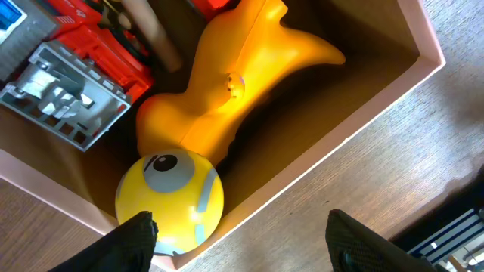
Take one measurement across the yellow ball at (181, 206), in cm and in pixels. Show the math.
True span ~ 5.7 cm
Edges: (133, 165), (211, 232)
Span in pixels = sqrt((211 - 133)**2 + (232 - 165)**2) = 103 px
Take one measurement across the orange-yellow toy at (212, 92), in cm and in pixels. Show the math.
True span ~ 12.1 cm
Edges: (139, 152), (292, 29)
Span in pixels = sqrt((292 - 139)**2 + (152 - 29)**2) = 196 px
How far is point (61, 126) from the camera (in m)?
0.12
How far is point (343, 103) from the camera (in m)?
0.15
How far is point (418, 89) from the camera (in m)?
0.23
